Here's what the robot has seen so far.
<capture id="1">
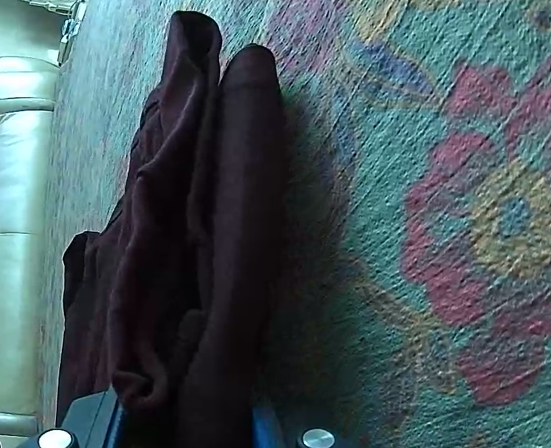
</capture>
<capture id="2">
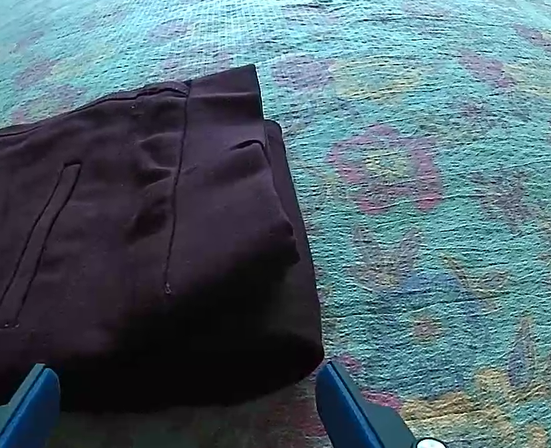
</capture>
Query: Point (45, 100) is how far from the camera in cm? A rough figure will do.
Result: Looks like 33 cm.
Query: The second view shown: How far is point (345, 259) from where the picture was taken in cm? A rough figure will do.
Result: Maybe 18 cm.
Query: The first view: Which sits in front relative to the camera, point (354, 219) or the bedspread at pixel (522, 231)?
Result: Going with the bedspread at pixel (522, 231).
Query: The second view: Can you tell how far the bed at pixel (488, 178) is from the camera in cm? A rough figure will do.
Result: Estimated at 22 cm.
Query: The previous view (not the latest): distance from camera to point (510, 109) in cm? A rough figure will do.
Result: I'd estimate 9 cm.
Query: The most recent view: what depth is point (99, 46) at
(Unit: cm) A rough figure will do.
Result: That's 41 cm.
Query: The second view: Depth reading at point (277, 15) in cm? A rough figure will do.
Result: The camera is 43 cm from point (277, 15).
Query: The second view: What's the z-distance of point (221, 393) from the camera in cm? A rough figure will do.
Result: Maybe 13 cm.
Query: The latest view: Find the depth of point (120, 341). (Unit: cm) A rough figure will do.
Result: Around 12 cm.
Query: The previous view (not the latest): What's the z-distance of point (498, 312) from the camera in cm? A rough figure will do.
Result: Its depth is about 9 cm.
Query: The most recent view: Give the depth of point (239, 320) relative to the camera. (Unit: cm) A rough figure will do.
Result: About 12 cm.
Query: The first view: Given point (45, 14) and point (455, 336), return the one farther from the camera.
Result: Farther: point (45, 14)
